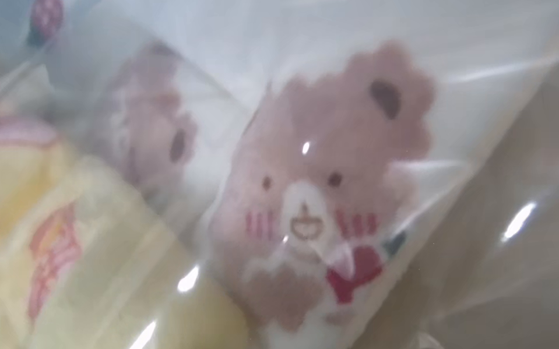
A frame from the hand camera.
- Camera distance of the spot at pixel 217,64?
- 13.2 centimeters
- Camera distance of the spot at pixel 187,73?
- 14.0 centimeters
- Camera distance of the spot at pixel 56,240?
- 13.4 centimeters
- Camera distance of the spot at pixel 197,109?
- 13.2 centimeters
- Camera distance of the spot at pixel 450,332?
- 11.0 centimeters
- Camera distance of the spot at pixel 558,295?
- 9.8 centimeters
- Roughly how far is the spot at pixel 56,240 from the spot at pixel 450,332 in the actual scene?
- 12.9 centimeters
